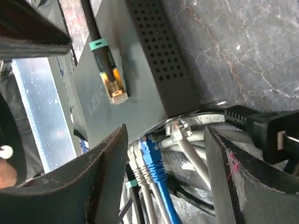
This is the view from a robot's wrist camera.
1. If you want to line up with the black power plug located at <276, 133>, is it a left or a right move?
Right.
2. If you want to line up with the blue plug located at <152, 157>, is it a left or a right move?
Left.
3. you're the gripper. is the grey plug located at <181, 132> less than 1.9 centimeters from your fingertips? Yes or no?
Yes.
